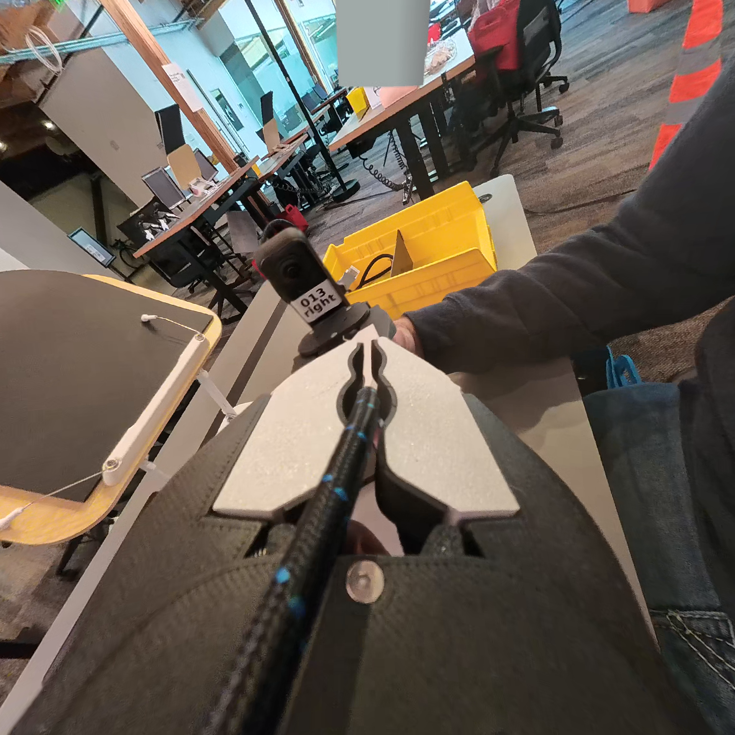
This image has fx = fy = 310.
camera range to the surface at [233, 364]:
0.75 m
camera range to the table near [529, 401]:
0.34 m
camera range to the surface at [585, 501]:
0.26 m
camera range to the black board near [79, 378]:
0.37 m
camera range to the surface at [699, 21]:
0.80 m
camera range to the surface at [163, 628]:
0.04 m
